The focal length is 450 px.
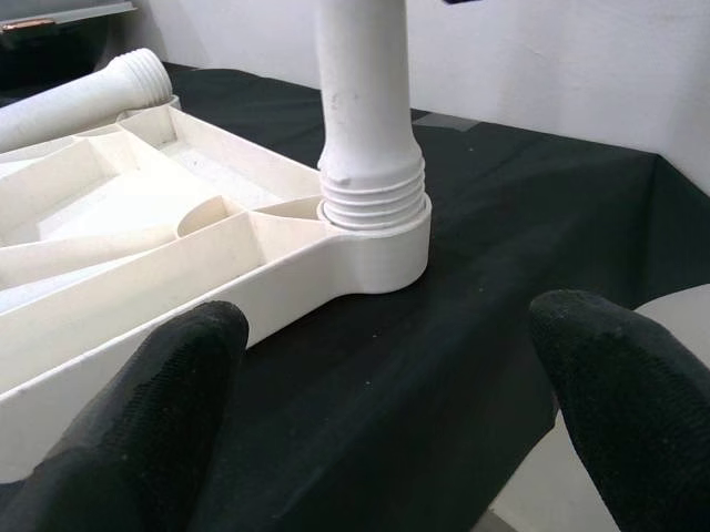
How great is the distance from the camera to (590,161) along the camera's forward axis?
37.7 cm

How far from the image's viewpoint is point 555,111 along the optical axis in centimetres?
40.8

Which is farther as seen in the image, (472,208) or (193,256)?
(472,208)

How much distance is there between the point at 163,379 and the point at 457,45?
1.549ft

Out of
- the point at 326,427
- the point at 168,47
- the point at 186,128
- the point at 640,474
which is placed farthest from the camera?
the point at 168,47

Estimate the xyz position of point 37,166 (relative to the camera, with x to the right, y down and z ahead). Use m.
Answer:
(-0.260, -0.080, 0.367)

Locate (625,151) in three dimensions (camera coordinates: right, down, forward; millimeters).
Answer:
(219, -94, 372)

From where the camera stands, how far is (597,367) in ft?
0.259

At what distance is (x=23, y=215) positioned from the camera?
0.350 meters

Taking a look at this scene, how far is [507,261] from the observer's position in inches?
10.98

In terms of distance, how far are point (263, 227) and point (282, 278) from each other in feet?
0.122

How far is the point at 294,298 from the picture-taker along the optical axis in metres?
0.237

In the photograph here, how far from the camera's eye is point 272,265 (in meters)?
0.220

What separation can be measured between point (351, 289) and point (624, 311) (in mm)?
182

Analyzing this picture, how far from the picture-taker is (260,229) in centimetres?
24.9

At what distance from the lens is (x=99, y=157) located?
40.3 cm

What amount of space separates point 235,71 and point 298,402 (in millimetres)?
774

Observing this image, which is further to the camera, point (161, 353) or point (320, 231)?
point (320, 231)

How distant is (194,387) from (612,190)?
354 mm

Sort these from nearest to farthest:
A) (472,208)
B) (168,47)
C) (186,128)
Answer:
(472,208) → (186,128) → (168,47)

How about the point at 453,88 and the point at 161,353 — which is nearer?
the point at 161,353

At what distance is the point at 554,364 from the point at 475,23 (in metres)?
0.430

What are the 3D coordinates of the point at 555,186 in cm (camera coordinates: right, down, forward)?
(15.3, -6.1, 35.3)
